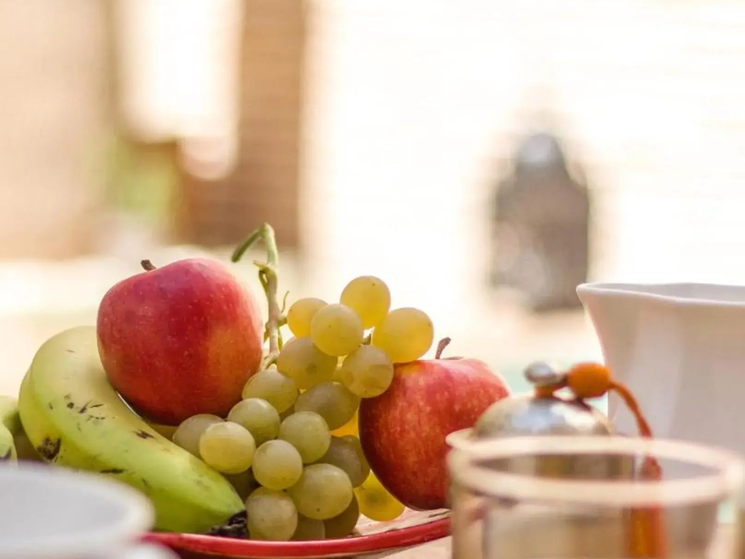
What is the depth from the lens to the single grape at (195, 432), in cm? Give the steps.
Edges: (212, 414), (188, 452)
Real size across the line of sight ≈ 1.9 cm
Size in the image = √((212 - 188)² + (452 - 414)²) = 45 px
Focal length ≈ 3180 px
Depth = focal length × real size / size in the image = 3180 × 1.9 / 45 = 134.3 cm
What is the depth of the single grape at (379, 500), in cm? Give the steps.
Edges: (364, 480), (399, 517)
Real size across the line of sight ≈ 2.3 cm
Size in the image = √((399 - 364)² + (517 - 480)²) = 51 px
Depth = focal length × real size / size in the image = 3180 × 2.3 / 51 = 143.4 cm
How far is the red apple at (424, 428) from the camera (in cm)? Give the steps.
Edges: (432, 359), (432, 511)
Real size across the line of sight ≈ 6.5 cm
Size in the image = 511 - 359 = 152 px
Depth = focal length × real size / size in the image = 3180 × 6.5 / 152 = 136.0 cm
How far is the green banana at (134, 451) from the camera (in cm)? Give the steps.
Edges: (47, 340), (215, 532)
Real size across the line of sight ≈ 10.7 cm
Size in the image = √((215 - 47)² + (532 - 340)²) = 255 px
Depth = focal length × real size / size in the image = 3180 × 10.7 / 255 = 133.4 cm
